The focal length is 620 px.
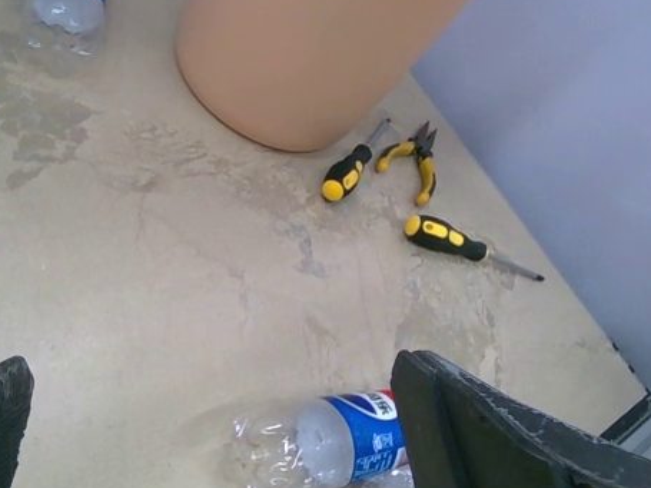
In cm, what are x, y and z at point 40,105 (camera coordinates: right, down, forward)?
(-23.0, -11.2, 47.6)

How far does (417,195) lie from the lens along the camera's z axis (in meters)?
0.69

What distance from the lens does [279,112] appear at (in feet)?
1.90

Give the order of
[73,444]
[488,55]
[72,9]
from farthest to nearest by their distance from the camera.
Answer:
[488,55]
[72,9]
[73,444]

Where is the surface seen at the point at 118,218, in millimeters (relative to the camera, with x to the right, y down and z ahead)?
(-158, -20, 456)

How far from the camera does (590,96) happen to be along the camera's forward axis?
764 mm

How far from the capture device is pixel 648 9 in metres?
0.71

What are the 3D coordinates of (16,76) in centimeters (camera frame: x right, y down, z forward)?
(-25.2, -13.7, 47.9)

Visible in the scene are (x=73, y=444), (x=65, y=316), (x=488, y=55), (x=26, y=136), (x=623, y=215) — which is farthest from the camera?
(x=488, y=55)

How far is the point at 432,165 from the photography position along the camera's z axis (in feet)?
2.35

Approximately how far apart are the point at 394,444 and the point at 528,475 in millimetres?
339

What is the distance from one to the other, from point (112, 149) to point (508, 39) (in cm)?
55.3

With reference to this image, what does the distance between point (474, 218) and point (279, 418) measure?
15.30 inches

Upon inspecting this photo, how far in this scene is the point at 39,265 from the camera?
39.7 centimetres

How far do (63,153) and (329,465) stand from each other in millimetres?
303

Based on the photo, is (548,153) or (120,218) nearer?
(120,218)

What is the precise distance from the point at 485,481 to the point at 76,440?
31.2 cm

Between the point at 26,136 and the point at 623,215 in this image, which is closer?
the point at 26,136

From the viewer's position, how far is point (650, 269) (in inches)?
29.64

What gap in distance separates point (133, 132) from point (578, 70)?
0.54m

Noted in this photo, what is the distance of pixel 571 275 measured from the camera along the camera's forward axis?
81.5 cm

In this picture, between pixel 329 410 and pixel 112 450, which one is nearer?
pixel 112 450

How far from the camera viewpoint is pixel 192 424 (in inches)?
15.57
